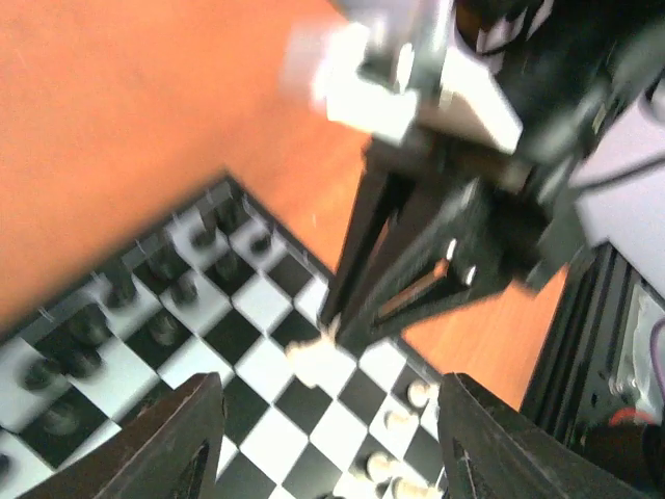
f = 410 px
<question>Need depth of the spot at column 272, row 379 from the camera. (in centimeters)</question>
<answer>26.5 cm</answer>
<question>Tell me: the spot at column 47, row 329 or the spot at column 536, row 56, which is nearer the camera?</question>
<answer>The spot at column 536, row 56</answer>
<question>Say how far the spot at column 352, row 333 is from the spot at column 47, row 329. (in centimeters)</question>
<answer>17.3 cm</answer>
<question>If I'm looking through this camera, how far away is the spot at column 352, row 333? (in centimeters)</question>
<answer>17.5 cm</answer>
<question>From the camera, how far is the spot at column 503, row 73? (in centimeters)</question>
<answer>17.4 cm</answer>
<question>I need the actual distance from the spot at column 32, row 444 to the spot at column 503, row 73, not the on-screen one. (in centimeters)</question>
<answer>28.3 cm</answer>
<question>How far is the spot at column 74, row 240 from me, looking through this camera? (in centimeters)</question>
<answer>26.3 cm</answer>
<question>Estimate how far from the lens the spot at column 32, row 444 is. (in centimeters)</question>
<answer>20.0 cm</answer>
